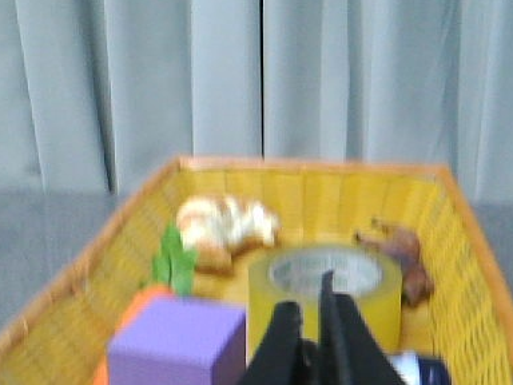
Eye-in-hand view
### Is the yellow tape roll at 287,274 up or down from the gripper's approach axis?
Down.

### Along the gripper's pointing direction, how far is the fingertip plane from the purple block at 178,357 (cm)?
18.8cm.

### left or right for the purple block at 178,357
Left.

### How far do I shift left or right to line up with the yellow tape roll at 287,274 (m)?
Left: 0.017m.

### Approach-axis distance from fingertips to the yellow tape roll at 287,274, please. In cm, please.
34.0cm.

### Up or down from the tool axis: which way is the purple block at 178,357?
Down.

